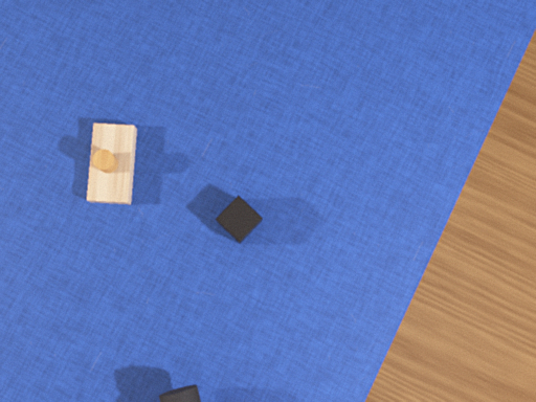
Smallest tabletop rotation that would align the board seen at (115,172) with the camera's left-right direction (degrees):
87 degrees
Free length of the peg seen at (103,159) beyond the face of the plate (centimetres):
1.7 centimeters
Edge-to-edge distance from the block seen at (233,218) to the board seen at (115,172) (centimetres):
7.4 centimeters
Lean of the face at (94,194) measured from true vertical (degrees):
89 degrees
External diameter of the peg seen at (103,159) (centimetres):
1.7 centimeters
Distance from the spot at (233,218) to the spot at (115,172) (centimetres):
10.6 centimeters
